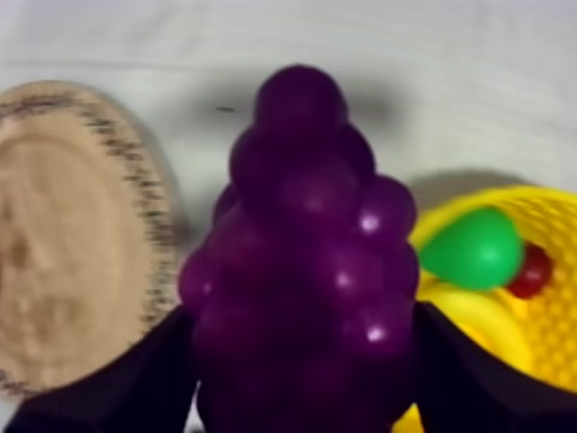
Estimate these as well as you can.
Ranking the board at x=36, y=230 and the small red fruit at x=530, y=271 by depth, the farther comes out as the board.
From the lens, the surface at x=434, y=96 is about 346 millimetres away.
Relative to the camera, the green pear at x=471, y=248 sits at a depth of 294 millimetres.
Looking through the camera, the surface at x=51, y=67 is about 355 millimetres away.
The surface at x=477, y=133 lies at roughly 346 millimetres from the camera.
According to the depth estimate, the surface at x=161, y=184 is 343 millimetres from the camera.
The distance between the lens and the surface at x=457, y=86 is 345 millimetres.
